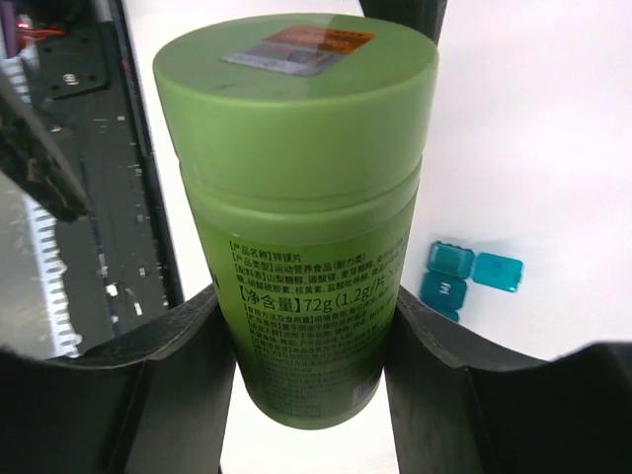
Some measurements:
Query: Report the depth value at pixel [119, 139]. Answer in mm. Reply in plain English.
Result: The distance from the camera to pixel [119, 139] comes out to 393 mm.
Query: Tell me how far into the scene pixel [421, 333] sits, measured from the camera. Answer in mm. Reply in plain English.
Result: The estimated depth of pixel [421, 333] from the camera is 89 mm.
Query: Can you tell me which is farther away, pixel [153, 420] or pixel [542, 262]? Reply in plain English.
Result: Checking pixel [153, 420] against pixel [542, 262], the farther from the camera turns out to be pixel [542, 262].
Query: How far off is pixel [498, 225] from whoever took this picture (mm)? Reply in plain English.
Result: The distance from the camera to pixel [498, 225] is 367 mm.
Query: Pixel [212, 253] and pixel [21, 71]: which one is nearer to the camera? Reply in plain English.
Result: Between pixel [212, 253] and pixel [21, 71], the one that comes first in depth is pixel [212, 253].
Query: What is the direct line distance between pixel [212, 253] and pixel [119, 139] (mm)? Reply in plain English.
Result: Pixel [119, 139] lies at a distance from pixel [212, 253] of about 375 mm.
